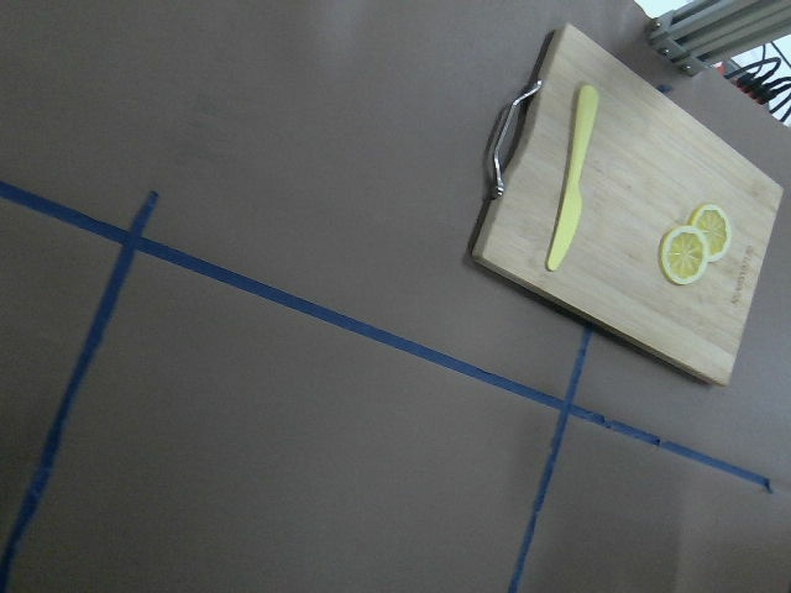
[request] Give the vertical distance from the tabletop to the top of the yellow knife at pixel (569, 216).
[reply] around 0.7 in
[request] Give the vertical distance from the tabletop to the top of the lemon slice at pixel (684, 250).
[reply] around 0.8 in
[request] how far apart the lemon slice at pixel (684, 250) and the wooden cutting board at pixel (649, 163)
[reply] around 3.7 in
